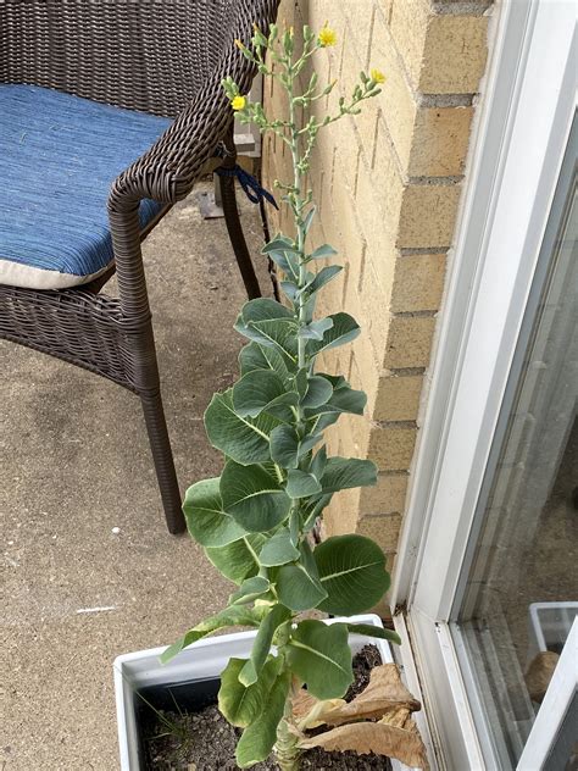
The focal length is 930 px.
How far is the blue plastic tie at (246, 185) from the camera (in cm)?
199.3
